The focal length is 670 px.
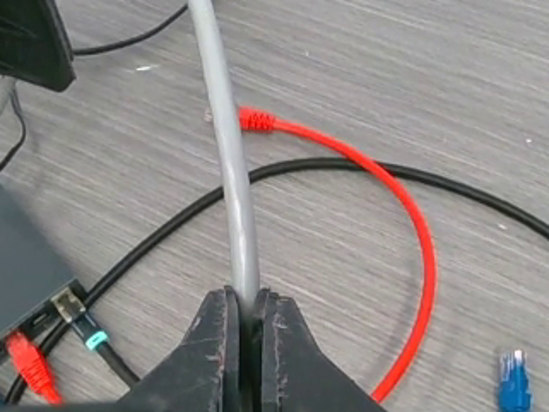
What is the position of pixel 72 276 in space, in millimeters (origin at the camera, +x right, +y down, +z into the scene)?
(-107, 37, 352)

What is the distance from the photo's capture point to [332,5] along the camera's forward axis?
47.6cm

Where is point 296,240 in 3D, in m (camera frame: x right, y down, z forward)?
(0.013, 0.020, 0.382)

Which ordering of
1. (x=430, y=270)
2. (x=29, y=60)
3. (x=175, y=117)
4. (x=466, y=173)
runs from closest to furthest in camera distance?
(x=29, y=60) < (x=430, y=270) < (x=466, y=173) < (x=175, y=117)

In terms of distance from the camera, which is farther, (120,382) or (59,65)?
(120,382)

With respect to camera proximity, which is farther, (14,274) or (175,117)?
(175,117)

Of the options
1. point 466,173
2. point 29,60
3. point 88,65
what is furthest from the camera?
point 88,65

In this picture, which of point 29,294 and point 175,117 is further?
point 175,117

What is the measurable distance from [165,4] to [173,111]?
0.101m

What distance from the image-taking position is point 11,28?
290 mm

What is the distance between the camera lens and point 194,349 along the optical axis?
0.104 m

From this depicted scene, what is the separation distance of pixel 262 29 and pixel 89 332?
24.1cm

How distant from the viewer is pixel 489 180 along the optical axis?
0.393 m

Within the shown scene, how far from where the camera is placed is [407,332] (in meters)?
0.349

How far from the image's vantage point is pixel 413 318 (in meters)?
0.353

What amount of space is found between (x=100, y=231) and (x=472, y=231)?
21.5cm

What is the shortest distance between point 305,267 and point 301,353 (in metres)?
0.271

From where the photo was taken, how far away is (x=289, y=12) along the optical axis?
0.475 m

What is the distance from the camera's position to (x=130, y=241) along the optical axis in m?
0.389

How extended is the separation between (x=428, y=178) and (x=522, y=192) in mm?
54

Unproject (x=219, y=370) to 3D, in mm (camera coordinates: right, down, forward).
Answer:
(-8, 24, 95)

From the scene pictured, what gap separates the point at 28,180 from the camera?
41.7cm

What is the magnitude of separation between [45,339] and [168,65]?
202 mm
